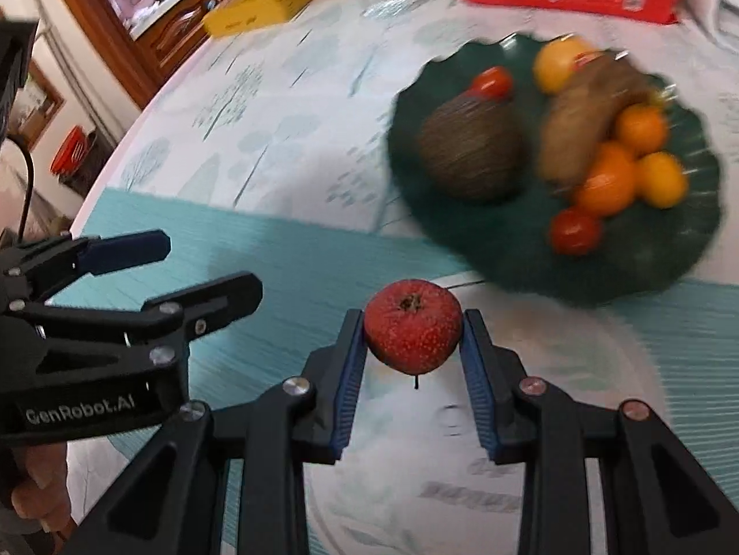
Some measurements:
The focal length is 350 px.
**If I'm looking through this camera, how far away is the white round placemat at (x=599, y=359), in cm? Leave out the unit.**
16.1

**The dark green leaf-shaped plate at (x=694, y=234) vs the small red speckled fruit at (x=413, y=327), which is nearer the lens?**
small red speckled fruit

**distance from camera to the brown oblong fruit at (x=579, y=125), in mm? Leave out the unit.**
156

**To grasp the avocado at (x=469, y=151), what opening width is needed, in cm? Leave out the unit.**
6.2

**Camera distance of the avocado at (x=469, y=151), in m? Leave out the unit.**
0.175

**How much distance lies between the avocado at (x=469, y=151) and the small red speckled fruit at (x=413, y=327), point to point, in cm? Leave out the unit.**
10.4

